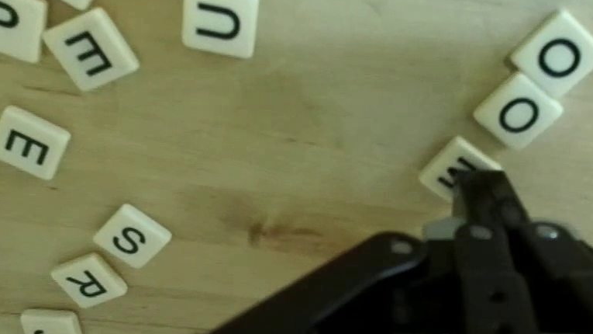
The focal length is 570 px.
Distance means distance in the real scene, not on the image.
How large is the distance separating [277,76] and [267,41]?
1.1cm

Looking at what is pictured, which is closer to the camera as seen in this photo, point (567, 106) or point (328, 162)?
point (567, 106)

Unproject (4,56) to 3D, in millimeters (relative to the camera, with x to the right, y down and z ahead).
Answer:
(-81, -31, 172)

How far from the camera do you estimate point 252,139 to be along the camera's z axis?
176mm

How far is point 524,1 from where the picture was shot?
0.142m

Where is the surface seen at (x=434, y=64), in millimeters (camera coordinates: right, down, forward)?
(38, -29, 155)

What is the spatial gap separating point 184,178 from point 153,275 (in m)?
0.044

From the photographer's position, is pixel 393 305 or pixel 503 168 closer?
pixel 393 305

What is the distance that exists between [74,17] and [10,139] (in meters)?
0.046

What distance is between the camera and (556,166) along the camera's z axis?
16.6cm

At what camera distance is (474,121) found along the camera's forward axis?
0.534 ft

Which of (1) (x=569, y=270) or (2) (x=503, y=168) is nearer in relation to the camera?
(1) (x=569, y=270)

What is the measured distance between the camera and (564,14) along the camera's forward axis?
0.141 metres

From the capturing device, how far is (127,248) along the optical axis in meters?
0.199

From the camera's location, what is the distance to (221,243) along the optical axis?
199mm

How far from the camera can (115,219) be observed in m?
0.194

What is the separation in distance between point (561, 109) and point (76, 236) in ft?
0.532

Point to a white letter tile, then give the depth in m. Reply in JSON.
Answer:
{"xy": [444, 166], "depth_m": 0.171}
